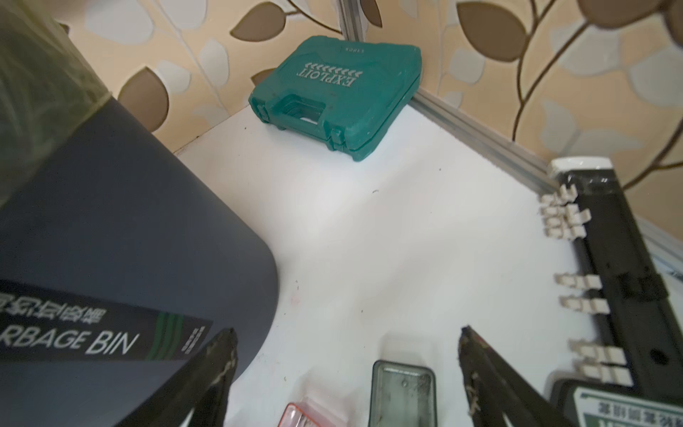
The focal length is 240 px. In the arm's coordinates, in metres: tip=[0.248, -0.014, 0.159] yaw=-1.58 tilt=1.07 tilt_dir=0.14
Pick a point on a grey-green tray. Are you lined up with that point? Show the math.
Grey-green tray: at (403, 391)
Going straight down, the gripper lands at: (391, 364)
Gap right in the picture ≈ 0.007 m
Gap up in the picture ≈ -0.018 m
Picture right, in the arm's axes = (cos(yaw), sin(yaw)) = (cos(-1.58), sin(-1.58)) = (-0.009, -1.000)
Picture up, in the arm's axes = (-sin(yaw), cos(yaw)) = (1.000, -0.009)
Move = gap right * picture right + gap up * picture up = 0.007 * (-0.009, -1.000) + (-0.018) * (1.000, -0.009) = (-0.018, -0.007) m
Goal = tip + move = (0.248, -0.014) + (-0.018, -0.007) = (0.230, -0.021) m
Distance to move = sqrt((-0.018)^2 + (-0.007)^2) = 0.019 m
Lined up (within 0.02 m)? 0.019 < 0.02, so yes
